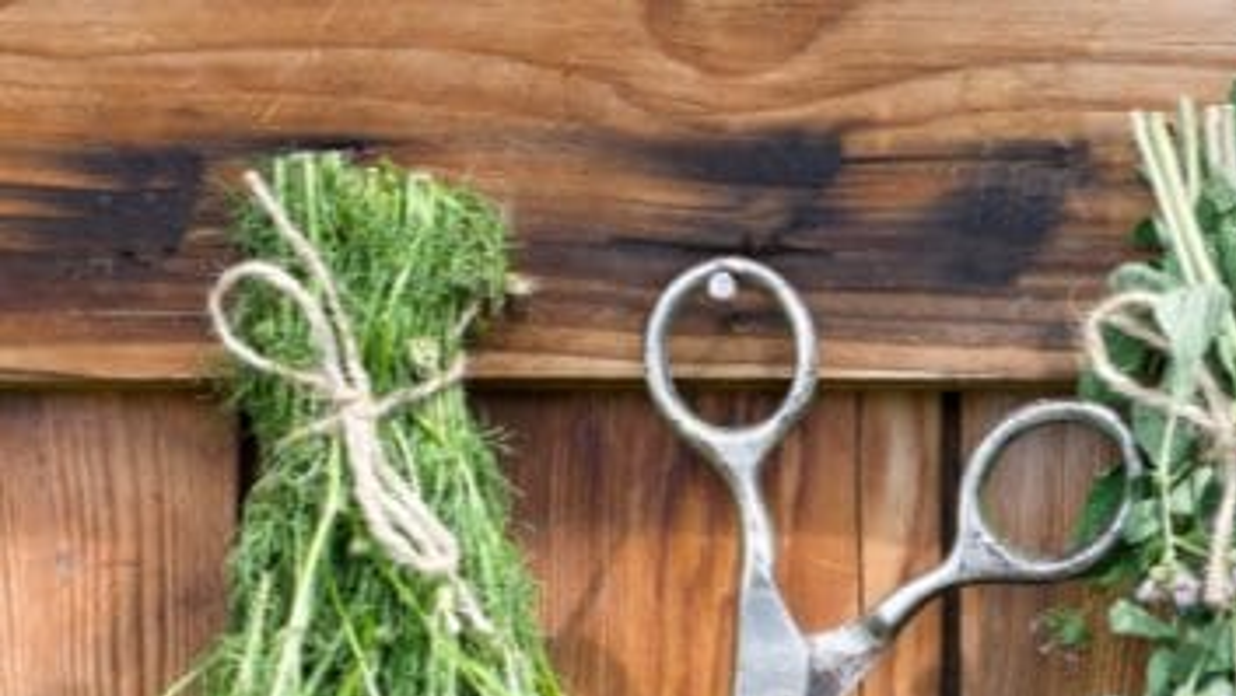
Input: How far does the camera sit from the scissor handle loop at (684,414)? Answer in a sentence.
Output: The camera is separated from the scissor handle loop at (684,414) by 42.2 in.
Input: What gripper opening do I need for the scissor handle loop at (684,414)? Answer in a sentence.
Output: The real-world width of the scissor handle loop at (684,414) is close to 1.4 in.
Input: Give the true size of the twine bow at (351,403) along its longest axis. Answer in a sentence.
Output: Judging from the image, the twine bow at (351,403) is about 4.1 in long.
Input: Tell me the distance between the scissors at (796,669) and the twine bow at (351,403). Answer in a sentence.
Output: The 3D distance between the scissors at (796,669) and the twine bow at (351,403) comes to 4.2 in.
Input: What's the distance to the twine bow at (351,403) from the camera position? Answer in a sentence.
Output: The camera is separated from the twine bow at (351,403) by 40.8 in.
